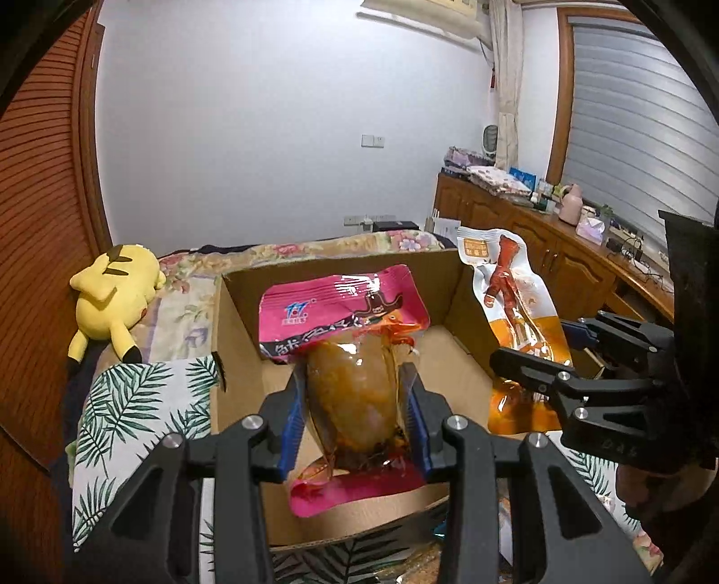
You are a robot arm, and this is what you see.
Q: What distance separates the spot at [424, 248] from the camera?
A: About 1.256 metres
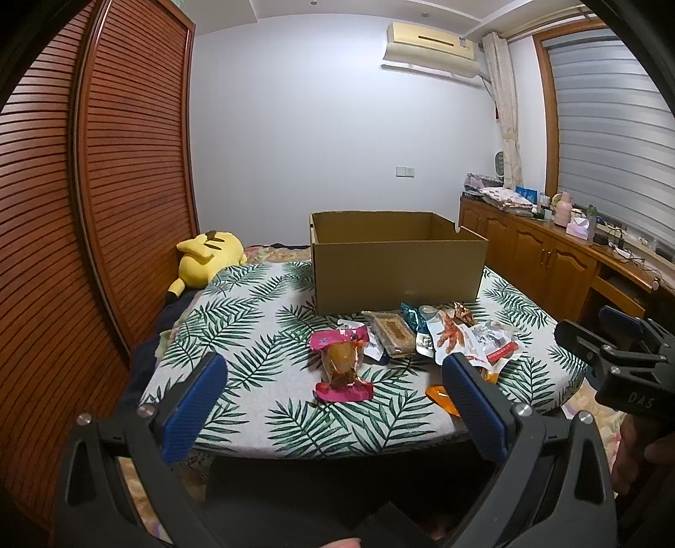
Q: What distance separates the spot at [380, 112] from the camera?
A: About 1.810 metres
